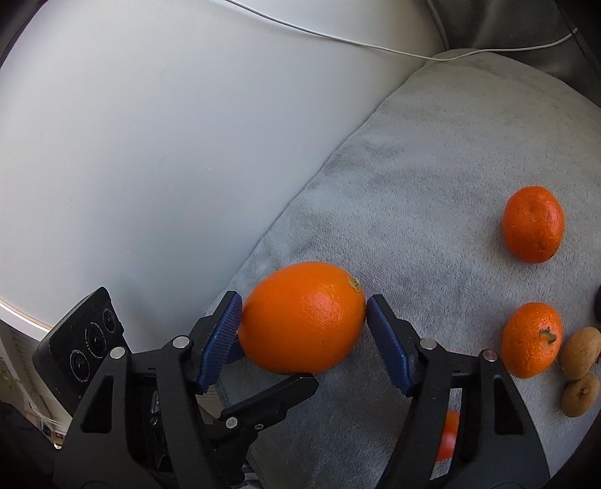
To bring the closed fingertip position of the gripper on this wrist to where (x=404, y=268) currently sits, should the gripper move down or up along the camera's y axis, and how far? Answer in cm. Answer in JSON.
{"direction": "up", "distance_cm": 1.8}

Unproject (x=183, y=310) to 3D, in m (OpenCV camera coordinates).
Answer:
(-0.136, 0.084, 0.234)

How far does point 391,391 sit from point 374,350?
1.11 inches

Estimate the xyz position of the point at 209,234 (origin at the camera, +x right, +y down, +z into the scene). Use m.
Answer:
(-0.085, -0.003, 0.201)

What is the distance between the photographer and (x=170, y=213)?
0.560 feet

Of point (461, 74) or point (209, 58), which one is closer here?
point (209, 58)

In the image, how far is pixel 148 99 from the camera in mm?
113

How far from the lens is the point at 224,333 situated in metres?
0.091

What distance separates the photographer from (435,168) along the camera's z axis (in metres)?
0.140

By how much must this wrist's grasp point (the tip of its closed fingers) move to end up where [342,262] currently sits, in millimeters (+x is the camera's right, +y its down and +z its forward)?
(27, -19, 29)

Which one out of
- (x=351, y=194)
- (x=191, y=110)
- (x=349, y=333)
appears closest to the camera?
(x=349, y=333)

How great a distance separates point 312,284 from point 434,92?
0.677ft

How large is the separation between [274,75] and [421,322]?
198mm

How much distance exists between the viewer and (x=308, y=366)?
10.0 centimetres

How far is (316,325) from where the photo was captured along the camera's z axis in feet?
0.323

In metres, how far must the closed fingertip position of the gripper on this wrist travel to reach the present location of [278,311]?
0.029

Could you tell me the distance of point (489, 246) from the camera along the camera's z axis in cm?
10.1

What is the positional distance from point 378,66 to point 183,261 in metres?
0.272

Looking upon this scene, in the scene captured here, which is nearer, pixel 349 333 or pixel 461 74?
pixel 349 333

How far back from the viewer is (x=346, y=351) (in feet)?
0.344

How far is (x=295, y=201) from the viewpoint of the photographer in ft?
0.701

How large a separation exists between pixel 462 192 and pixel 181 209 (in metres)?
0.211

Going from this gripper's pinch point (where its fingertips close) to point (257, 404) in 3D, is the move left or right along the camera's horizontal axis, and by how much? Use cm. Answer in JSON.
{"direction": "left", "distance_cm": 2.3}

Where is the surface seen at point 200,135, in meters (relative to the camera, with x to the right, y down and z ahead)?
(-0.076, -0.076, 0.150)

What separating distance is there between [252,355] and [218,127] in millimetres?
156

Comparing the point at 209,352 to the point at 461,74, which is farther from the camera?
the point at 461,74

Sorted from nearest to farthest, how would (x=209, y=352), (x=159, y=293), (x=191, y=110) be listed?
(x=209, y=352) → (x=191, y=110) → (x=159, y=293)
